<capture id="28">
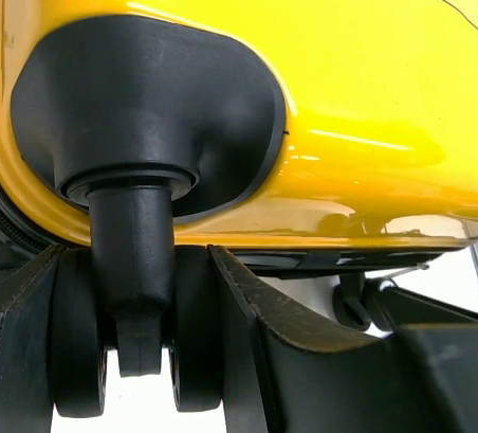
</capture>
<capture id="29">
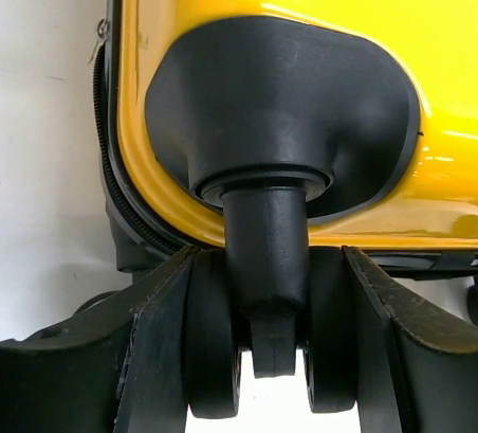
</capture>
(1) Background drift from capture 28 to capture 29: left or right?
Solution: Right.
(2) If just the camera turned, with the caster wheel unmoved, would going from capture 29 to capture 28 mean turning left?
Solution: No.
